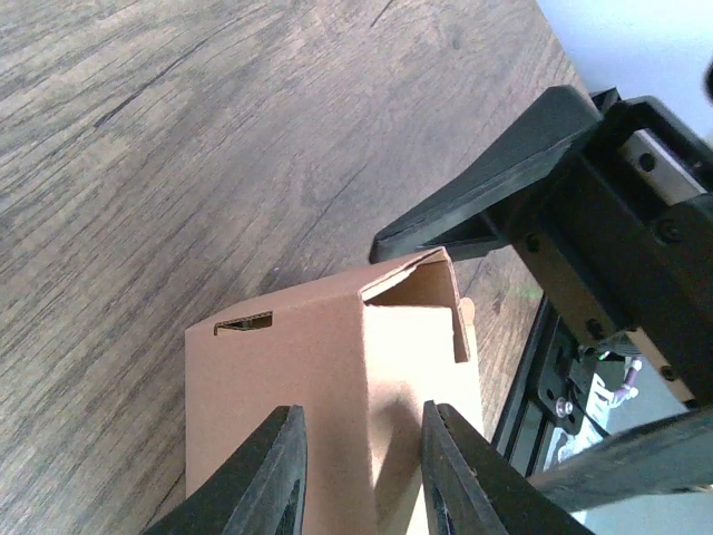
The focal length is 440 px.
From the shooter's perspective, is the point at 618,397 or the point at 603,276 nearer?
the point at 603,276

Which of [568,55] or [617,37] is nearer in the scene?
[617,37]

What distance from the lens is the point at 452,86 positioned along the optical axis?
1.108 feet

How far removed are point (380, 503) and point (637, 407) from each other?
46.2cm

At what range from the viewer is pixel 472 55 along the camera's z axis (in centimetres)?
36.1

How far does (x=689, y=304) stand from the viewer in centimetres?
13.4

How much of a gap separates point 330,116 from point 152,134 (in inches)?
4.11

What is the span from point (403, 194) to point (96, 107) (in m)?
0.177

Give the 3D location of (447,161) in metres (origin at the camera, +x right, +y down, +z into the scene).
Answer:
(0.063, -0.081, 0.321)

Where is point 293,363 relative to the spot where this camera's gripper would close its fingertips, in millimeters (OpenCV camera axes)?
(-17, -12, 14)

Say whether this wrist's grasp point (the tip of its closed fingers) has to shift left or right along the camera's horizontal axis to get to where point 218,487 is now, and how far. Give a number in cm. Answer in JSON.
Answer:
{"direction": "left", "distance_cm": 2.0}

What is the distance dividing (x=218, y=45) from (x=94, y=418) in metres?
0.186

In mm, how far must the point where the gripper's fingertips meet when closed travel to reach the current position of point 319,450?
12

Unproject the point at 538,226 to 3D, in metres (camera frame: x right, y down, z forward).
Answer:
(0.069, -0.017, 0.170)

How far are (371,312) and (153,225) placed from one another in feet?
0.462

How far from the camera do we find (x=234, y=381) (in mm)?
141

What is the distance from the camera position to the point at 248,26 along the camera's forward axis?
0.237m

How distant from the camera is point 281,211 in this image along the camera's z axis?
0.762 ft

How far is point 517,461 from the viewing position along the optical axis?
1.045 ft

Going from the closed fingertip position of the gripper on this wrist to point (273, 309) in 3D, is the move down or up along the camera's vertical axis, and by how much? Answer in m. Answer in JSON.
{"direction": "up", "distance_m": 0.024}

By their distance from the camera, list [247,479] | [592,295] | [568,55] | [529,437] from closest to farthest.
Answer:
[247,479]
[592,295]
[529,437]
[568,55]

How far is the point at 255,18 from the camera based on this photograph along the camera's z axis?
0.787 ft

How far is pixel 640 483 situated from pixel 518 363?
255 millimetres

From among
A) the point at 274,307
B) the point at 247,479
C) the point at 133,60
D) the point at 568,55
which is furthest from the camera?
the point at 568,55

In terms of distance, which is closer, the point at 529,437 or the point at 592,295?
the point at 592,295

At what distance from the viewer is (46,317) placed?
0.541ft

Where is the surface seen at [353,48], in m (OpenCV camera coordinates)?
(-0.005, -0.144, 0.281)
